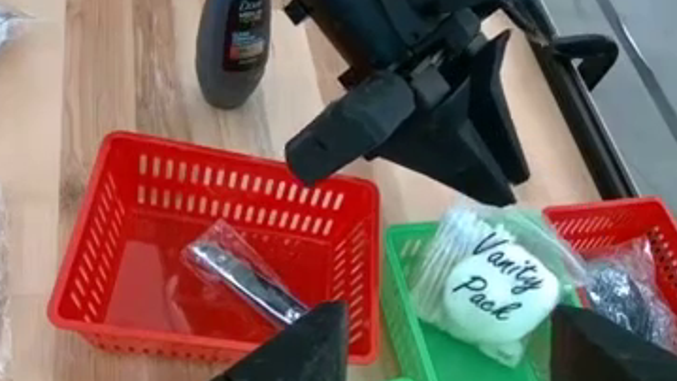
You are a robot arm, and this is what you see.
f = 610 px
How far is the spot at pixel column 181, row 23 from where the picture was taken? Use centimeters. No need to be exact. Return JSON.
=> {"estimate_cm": 48}
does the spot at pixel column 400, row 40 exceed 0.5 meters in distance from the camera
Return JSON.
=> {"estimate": false}
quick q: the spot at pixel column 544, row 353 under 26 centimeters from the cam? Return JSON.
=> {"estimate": false}
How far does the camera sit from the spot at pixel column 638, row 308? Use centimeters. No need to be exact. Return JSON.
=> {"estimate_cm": 41}
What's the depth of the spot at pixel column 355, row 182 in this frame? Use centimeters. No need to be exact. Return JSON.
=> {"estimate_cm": 36}
